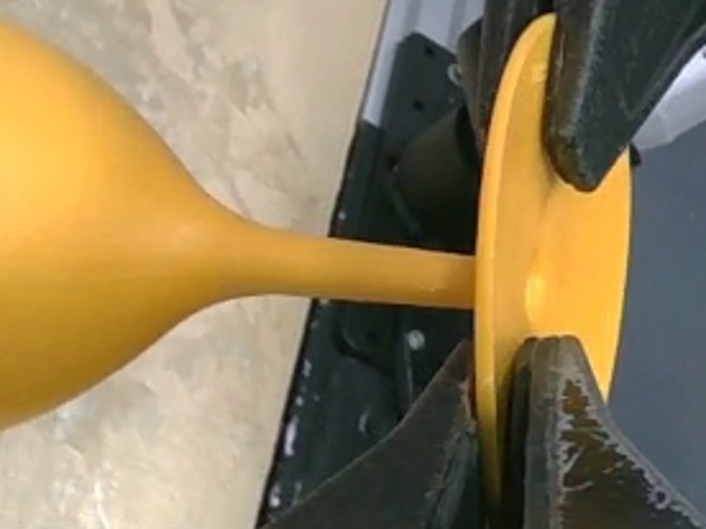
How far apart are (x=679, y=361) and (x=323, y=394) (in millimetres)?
246

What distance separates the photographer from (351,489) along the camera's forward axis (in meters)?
0.098

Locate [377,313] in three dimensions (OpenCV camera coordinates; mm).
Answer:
(14, 22, 524)

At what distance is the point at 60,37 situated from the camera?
0.501 m

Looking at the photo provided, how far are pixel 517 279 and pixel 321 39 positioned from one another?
0.467m

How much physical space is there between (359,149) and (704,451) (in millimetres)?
267

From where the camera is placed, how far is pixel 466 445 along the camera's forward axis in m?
0.109

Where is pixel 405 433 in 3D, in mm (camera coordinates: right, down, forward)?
(6, 17, 113)

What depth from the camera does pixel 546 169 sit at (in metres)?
0.144

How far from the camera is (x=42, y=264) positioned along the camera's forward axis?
13.4cm

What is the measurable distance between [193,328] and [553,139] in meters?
0.357

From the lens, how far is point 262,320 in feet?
1.652

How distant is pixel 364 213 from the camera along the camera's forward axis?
55.3 centimetres

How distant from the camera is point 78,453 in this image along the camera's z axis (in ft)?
1.440

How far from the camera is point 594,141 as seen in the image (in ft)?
0.470

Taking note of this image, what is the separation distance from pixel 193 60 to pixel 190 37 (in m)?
0.012

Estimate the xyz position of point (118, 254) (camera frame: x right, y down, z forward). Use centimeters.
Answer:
(-2.6, -0.2, 13.7)
